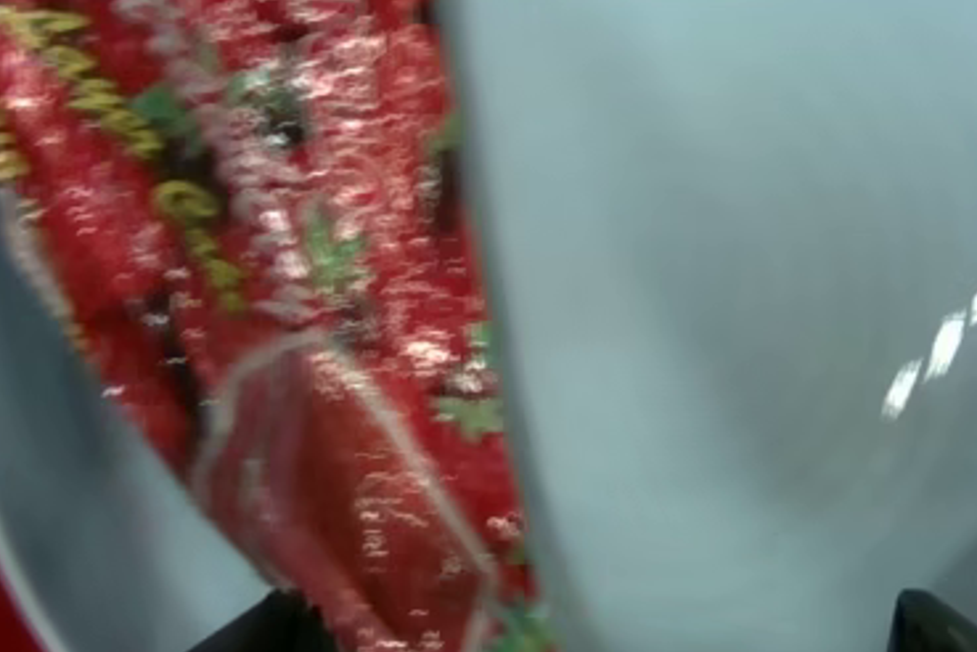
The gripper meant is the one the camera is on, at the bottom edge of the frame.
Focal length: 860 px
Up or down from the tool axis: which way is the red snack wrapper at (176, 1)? up
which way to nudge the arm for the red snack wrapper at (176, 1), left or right left
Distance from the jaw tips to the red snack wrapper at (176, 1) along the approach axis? approximately 3.1cm
